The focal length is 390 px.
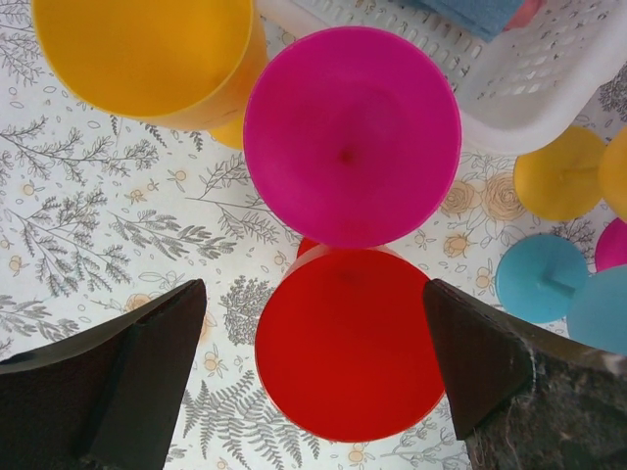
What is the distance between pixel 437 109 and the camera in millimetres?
151

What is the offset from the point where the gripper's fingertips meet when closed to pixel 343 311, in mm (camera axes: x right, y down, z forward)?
(11, 11, 7)

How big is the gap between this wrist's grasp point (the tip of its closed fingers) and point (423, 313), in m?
0.045

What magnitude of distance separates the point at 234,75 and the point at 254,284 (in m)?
0.208

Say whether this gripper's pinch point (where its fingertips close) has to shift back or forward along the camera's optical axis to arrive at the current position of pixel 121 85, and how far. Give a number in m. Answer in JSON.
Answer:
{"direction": "forward", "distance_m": 0.026}

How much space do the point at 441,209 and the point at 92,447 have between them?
284mm

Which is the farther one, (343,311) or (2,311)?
(2,311)

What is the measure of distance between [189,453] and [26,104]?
1.107 feet

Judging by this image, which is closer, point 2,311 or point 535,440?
point 535,440

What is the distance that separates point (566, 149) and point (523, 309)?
133mm

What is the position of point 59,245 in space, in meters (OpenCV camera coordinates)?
(-0.225, 0.005, 0.331)

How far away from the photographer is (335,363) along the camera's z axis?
0.161 m

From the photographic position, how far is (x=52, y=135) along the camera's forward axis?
1.041 feet

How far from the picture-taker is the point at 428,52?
29.0cm

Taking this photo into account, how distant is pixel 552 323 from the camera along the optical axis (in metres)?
0.320

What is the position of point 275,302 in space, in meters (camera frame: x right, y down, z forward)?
(-0.017, 0.025, 0.155)

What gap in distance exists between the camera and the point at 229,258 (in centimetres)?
32.5

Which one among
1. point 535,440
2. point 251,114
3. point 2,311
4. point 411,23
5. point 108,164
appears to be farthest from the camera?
point 2,311

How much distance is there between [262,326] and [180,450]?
276mm

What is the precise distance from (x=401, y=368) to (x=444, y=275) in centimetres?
17.5

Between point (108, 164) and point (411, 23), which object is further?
point (108, 164)

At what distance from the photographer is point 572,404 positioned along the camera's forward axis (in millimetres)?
64

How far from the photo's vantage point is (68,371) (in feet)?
0.224

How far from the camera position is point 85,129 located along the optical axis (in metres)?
0.315

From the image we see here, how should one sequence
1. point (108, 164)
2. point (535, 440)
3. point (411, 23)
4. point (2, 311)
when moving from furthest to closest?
point (2, 311) > point (108, 164) > point (411, 23) > point (535, 440)

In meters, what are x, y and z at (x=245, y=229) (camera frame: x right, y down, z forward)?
(-0.060, -0.008, 0.321)

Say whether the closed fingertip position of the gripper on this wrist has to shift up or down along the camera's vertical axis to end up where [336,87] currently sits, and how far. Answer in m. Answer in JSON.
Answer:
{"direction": "up", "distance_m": 0.087}
